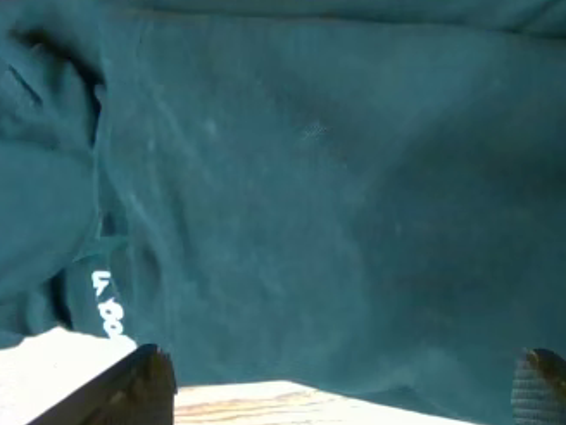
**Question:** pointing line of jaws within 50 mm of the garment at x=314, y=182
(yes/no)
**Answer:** yes

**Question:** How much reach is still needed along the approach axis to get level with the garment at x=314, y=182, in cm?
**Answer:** 11.0 cm

